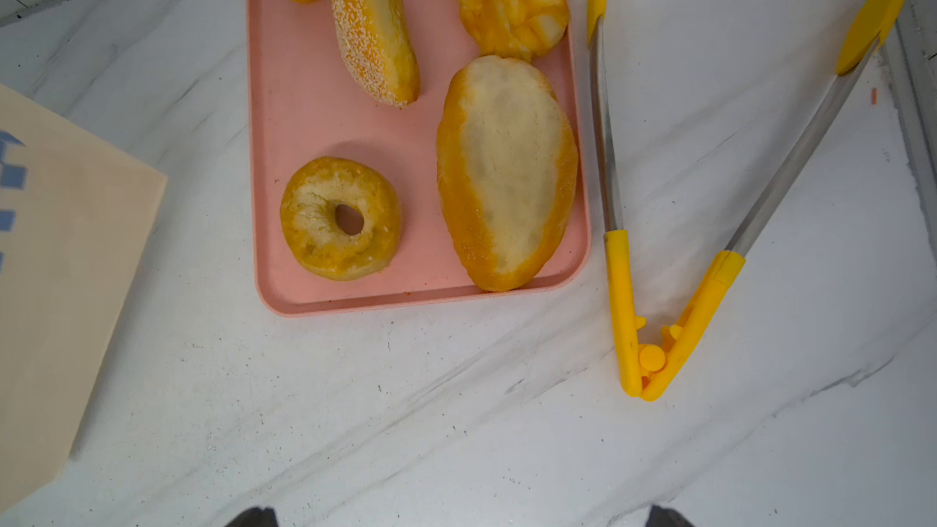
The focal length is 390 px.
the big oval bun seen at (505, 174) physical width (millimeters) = 90
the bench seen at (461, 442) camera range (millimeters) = 292
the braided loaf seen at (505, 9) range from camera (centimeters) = 28.0
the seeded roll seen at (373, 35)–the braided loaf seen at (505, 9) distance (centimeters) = 9.8
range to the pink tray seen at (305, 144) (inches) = 13.0
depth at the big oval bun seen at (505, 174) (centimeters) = 23.4
